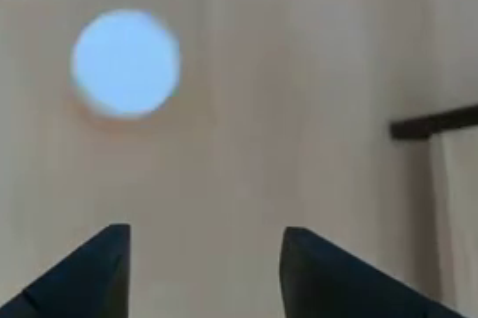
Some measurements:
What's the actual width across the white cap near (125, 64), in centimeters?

4.6cm

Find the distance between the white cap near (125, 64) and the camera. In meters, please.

0.240m

